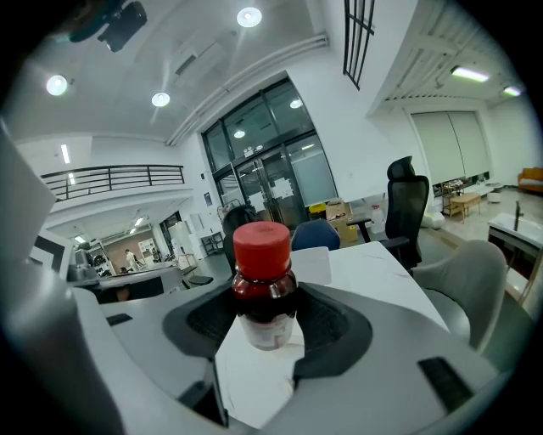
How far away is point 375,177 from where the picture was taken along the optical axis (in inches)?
87.68

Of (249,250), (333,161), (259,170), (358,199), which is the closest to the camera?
(249,250)

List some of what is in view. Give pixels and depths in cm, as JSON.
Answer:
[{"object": "upright small bottle", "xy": [261, 292], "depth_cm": 10.3}]

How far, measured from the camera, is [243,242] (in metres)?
0.10

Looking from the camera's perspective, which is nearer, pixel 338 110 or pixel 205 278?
pixel 205 278

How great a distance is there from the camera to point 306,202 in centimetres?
320.4

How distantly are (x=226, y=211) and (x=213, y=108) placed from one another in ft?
11.03

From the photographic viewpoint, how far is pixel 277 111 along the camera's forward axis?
2920mm

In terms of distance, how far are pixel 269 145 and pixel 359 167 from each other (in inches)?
89.46

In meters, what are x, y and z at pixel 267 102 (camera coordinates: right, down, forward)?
(-0.029, -3.383, 2.922)

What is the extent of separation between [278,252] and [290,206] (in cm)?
334.3

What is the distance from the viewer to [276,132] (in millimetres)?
3080

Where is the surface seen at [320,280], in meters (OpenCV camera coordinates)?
(0.148, 0.174, 0.336)

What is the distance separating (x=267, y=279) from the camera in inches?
4.05

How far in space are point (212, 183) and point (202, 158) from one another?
3.115 ft

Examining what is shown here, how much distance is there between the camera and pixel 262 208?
3.71 meters

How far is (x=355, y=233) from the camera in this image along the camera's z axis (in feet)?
6.64

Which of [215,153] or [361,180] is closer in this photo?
[361,180]
